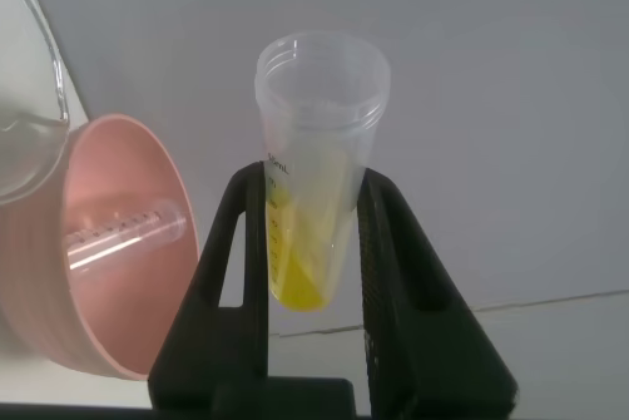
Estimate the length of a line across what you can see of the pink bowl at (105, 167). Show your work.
Actual size ≈ 13.7 cm
Edges: (43, 353), (147, 129)
Size in pixels = sqrt((147 - 43)^2 + (353 - 129)^2) = 247 px
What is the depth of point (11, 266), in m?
0.176
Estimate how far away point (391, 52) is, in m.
0.289
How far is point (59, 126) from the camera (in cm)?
28.5
